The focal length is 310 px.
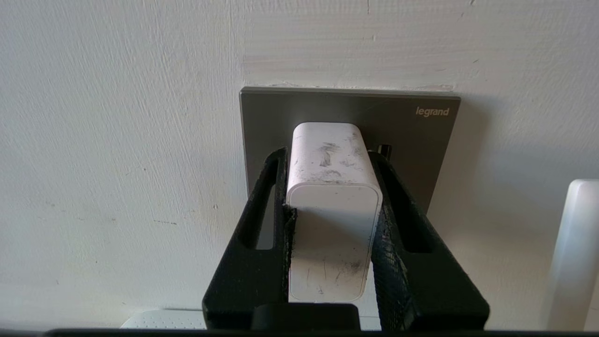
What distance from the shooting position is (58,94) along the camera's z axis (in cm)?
13.5

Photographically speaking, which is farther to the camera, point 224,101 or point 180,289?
point 180,289

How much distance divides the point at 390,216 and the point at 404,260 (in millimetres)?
17

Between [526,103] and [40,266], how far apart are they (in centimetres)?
28.4

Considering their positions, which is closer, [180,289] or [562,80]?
[562,80]

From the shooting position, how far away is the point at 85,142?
0.482 feet

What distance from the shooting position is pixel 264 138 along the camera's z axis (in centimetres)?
13.2

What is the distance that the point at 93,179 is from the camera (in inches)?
6.21

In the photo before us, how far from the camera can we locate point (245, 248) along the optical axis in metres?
0.080

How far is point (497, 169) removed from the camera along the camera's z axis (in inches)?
5.70

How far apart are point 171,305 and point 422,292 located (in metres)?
0.192

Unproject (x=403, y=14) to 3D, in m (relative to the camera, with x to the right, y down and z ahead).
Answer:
(0.039, -0.059, 0.113)

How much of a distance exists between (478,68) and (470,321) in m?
0.099

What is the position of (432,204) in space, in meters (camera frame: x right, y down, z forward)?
(0.068, 0.016, 0.156)

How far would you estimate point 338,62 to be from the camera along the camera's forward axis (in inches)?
4.82

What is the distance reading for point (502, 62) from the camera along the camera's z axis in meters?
0.120

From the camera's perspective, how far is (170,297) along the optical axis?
204 mm

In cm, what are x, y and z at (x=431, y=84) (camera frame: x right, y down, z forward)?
(5.4, -3.7, 12.5)

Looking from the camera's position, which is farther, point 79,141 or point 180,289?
point 180,289

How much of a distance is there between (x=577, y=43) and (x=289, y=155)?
0.119 metres

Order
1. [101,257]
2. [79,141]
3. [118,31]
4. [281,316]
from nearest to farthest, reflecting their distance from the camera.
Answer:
[281,316], [118,31], [79,141], [101,257]

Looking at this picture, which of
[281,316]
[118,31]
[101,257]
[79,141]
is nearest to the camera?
[281,316]

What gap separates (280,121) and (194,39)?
4.7cm
